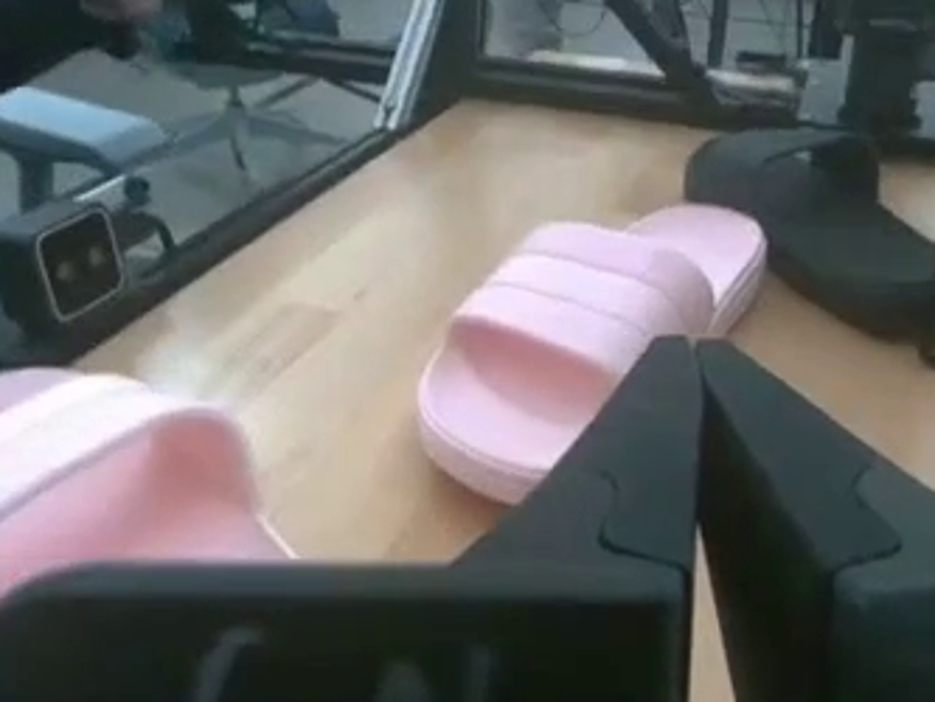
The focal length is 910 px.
Query: What's the remaining forward stroke to the black slide located at (798,175) in centimetres?
Result: about 42.1cm
Query: Tell me whether the jaws would still fall short of the pink slide located at (596,287) once pushed 50cm along their axis. Yes or no?
Result: no
Query: aim check on the pink slide located at (596,287), tolerance 5cm
Yes or no?
Result: no
